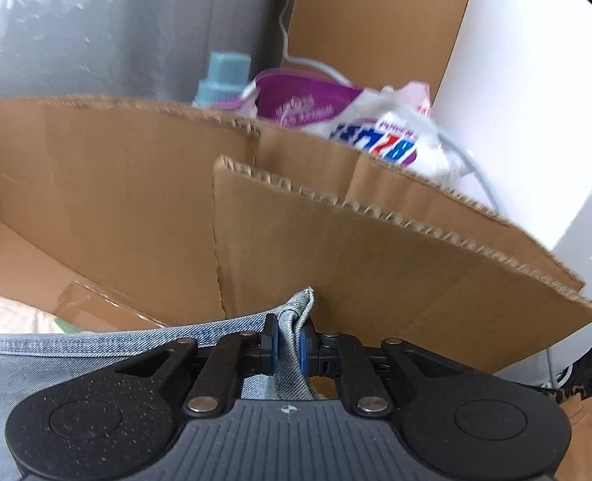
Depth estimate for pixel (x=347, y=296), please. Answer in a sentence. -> Pixel (x=347, y=296) sits 14.7cm from the camera.
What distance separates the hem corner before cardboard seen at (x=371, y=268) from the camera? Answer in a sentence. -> The camera is separated from the hem corner before cardboard seen at (x=371, y=268) by 12.8cm.
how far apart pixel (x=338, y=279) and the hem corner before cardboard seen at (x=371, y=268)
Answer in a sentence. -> Pixel (x=338, y=279) and the hem corner before cardboard seen at (x=371, y=268) sit about 2.0cm from each other.
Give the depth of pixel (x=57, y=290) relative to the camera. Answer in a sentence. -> The camera sees pixel (x=57, y=290) at a depth of 26.7cm.
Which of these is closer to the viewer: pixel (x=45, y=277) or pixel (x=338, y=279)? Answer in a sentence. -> Comparing pixel (x=45, y=277) and pixel (x=338, y=279), the smaller distance from the camera belongs to pixel (x=338, y=279).
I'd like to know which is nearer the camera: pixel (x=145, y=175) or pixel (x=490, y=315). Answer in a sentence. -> Comparing pixel (x=145, y=175) with pixel (x=490, y=315), the nearer to the camera is pixel (x=490, y=315).
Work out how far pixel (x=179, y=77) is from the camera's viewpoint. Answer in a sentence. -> The z-distance from the camera to pixel (x=179, y=77) is 23.1cm.
